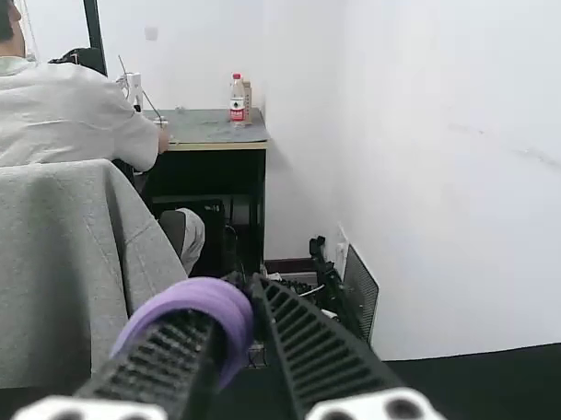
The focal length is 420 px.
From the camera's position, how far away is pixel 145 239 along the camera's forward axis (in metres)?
0.612

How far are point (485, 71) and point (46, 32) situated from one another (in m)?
1.673

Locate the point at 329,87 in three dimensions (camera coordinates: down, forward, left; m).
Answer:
(-0.491, 1.662, -0.194)

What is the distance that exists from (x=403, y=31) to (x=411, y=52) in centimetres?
7.4

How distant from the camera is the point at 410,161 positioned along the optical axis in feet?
3.339

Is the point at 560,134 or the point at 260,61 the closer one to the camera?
the point at 560,134

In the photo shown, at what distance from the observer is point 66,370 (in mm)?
653

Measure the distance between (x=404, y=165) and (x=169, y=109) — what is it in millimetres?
1216

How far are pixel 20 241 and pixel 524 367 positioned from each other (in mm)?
689

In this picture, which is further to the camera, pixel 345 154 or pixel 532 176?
pixel 345 154

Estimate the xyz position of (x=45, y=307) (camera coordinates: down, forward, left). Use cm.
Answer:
(14.5, 61.7, 35.0)

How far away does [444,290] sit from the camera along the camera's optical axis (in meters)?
0.888

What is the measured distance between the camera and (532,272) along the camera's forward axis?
2.062ft

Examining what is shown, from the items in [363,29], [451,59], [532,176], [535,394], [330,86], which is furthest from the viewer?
[330,86]

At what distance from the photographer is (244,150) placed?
1.815 meters

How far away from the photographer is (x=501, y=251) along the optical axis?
0.697 m

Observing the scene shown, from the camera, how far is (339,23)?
61.55 inches

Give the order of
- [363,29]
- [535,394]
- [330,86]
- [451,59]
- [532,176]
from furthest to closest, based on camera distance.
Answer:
[330,86] → [363,29] → [451,59] → [532,176] → [535,394]

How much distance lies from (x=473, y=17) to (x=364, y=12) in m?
0.613

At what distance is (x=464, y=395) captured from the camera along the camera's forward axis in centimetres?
49.5

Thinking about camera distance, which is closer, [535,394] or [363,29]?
[535,394]

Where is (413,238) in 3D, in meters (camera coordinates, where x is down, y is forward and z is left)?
(0.068, 1.024, -0.323)

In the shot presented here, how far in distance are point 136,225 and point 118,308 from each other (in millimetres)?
128
